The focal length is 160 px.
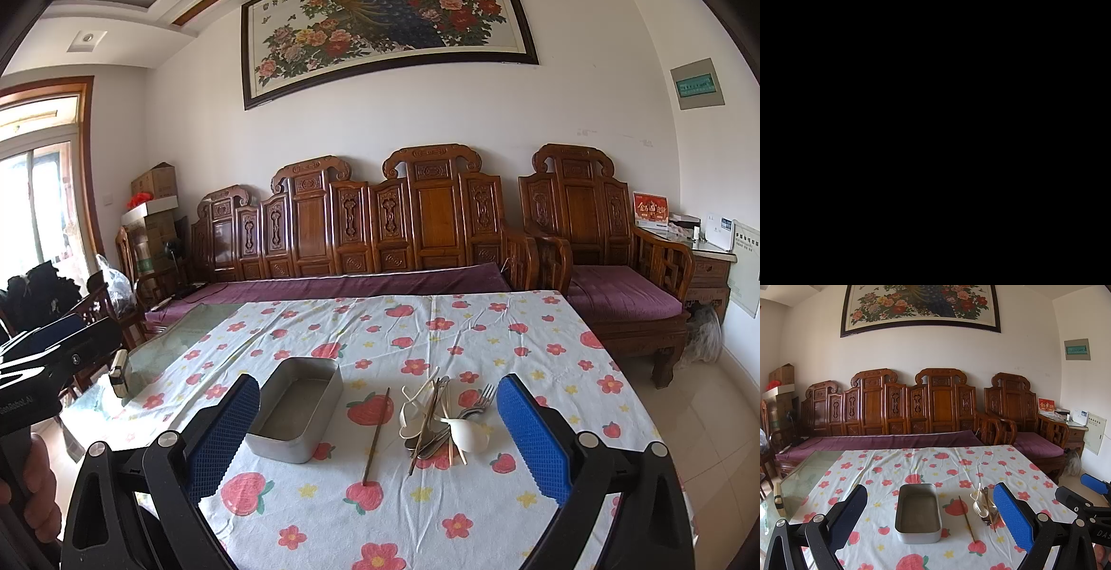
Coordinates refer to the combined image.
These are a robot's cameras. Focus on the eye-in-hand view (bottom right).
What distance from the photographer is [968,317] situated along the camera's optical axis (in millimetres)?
1388

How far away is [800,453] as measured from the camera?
100.9 cm

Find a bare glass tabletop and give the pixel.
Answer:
(801,484)

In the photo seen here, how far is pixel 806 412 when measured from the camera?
1.448 metres

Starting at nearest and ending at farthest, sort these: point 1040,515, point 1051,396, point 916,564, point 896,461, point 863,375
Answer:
1. point 1040,515
2. point 916,564
3. point 896,461
4. point 863,375
5. point 1051,396

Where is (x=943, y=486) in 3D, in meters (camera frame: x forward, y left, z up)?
(0.577, -0.032, -0.230)

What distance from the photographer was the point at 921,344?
1467mm

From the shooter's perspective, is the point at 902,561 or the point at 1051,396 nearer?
the point at 902,561

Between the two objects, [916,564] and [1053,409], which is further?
[1053,409]

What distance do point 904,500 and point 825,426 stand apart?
5.048ft

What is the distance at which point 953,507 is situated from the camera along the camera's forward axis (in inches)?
18.42

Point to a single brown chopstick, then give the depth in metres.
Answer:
(966, 519), 0.411 metres

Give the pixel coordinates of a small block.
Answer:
(779, 502)

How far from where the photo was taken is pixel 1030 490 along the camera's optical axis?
1.695ft

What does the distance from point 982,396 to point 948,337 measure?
73.3 cm

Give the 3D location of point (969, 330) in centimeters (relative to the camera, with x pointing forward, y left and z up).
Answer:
(144.8, -37.7, 106.6)

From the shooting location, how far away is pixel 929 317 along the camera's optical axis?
137.0 centimetres

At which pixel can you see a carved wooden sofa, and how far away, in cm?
[905, 410], 153.3 cm

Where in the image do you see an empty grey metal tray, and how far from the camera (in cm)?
(918, 513), 43.8 cm

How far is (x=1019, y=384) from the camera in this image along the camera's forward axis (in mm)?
1577

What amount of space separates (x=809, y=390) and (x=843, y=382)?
0.528m

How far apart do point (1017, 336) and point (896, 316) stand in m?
1.404
